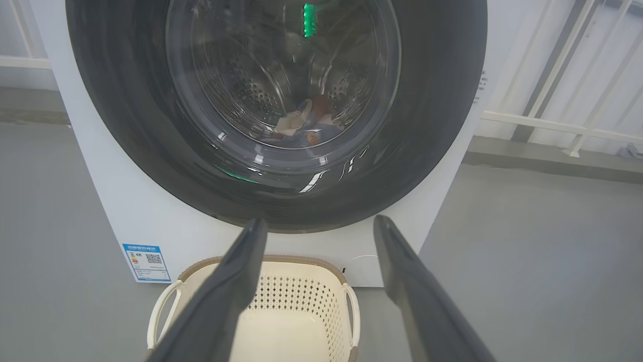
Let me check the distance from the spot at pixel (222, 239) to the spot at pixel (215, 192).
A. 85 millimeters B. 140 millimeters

B

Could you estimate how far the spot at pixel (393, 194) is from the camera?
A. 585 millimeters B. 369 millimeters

B

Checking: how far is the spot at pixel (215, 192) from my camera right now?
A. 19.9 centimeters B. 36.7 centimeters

B

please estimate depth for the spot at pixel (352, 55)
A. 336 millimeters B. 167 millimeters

A

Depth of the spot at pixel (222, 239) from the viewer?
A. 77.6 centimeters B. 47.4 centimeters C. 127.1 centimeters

B

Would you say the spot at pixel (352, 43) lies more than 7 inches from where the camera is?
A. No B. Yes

B

